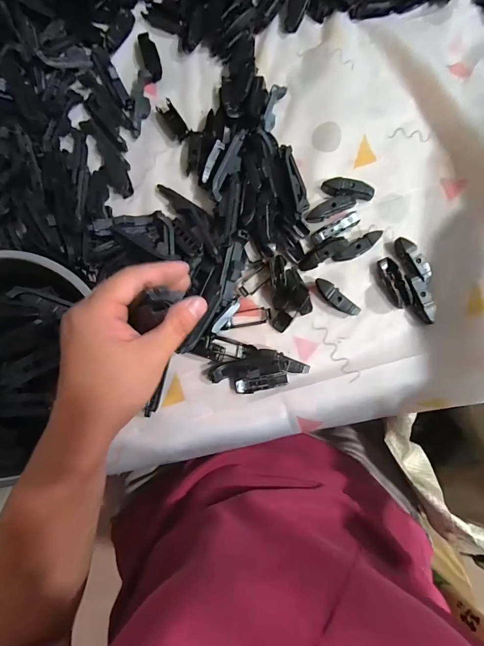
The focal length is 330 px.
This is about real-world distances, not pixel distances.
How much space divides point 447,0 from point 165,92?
319 millimetres

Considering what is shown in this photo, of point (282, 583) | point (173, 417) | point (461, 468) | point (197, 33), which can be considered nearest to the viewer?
point (282, 583)

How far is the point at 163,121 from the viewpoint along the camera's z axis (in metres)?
0.364

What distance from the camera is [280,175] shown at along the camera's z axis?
34.3 centimetres

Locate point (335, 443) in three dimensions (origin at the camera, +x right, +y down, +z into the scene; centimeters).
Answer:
(11.9, 15.2, 41.4)

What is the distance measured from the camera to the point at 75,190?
1.142ft

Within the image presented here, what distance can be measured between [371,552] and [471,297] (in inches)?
10.41

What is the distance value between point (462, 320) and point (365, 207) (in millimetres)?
152

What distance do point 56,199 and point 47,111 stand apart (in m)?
0.099

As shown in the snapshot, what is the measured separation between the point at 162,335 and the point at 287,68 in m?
0.351

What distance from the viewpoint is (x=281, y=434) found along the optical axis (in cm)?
33.7

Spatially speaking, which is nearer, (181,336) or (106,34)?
(181,336)

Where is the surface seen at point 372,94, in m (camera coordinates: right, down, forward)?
(0.141, -0.247, 0.355)

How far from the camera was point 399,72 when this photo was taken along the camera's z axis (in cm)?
35.4

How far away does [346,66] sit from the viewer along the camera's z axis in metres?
0.353

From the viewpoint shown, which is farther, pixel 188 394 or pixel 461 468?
pixel 461 468

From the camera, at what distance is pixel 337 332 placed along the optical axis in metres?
0.339

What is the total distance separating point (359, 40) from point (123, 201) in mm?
315

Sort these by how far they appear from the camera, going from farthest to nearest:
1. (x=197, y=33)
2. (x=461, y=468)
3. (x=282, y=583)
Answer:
(x=461, y=468) > (x=197, y=33) > (x=282, y=583)

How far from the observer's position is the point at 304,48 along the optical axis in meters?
0.369

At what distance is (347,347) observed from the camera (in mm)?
337

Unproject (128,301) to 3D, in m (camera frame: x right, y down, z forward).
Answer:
(-0.070, -0.013, 0.201)

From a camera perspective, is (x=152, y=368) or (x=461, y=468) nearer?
(x=152, y=368)
